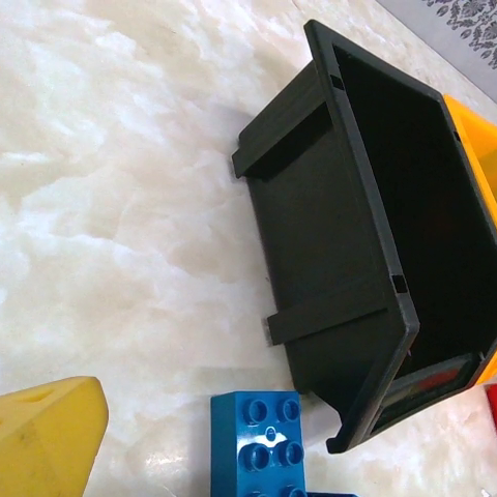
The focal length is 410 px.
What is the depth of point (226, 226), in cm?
20.7
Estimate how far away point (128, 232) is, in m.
0.171
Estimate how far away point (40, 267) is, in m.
0.144
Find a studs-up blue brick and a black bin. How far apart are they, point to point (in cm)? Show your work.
Studs-up blue brick: pixel (258, 440), depth ≈ 15.3 cm
Black bin: pixel (322, 238), depth ≈ 17.9 cm
Offset in the image plane ≈ 8.1 cm
Depth offset = 17.9 - 15.3 = 2.6 cm
Straight-line distance = √(offset in the image plane² + depth offset²) = √(8.1² + 2.6²) = 8.5 cm
